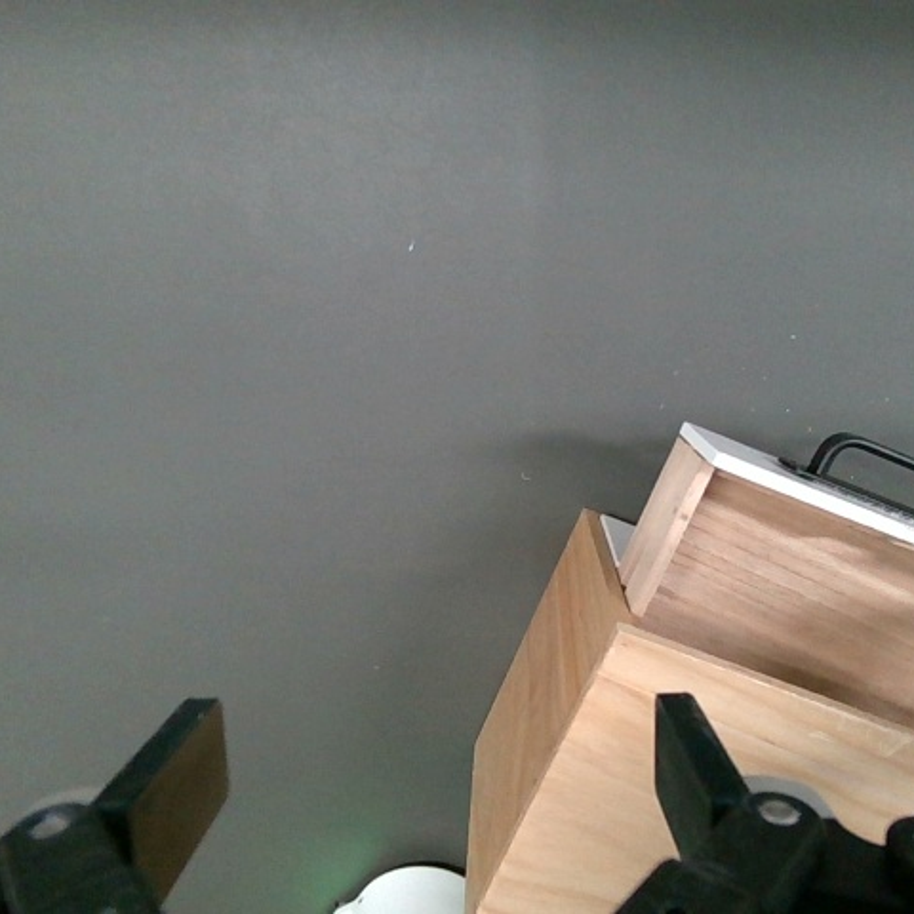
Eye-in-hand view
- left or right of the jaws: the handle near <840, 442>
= right
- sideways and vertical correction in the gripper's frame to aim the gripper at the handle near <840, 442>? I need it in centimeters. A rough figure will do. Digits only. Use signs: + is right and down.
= 22, -5
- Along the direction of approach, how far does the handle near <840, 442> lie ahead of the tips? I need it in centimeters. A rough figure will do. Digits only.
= 29
